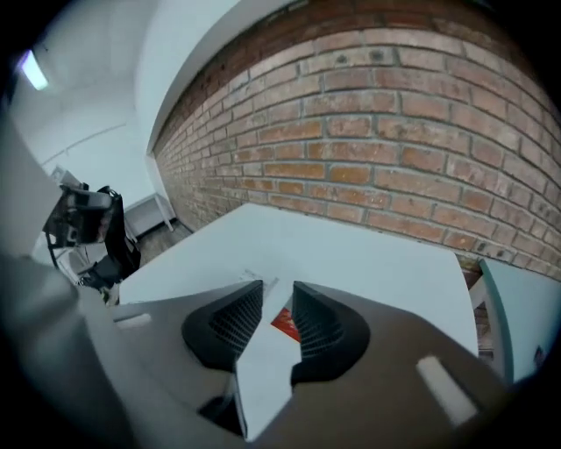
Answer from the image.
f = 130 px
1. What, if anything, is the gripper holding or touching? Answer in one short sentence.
The gripper doesn't appear to be holding anything; its black fingers are open with a gap between them.
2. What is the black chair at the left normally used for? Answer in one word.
Sitting
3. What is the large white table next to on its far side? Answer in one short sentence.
The large white table is next to a brick wall.
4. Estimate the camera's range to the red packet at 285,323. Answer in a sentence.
The estimated depth of the red packet at 285,323 from the camera is 18.0 cm.
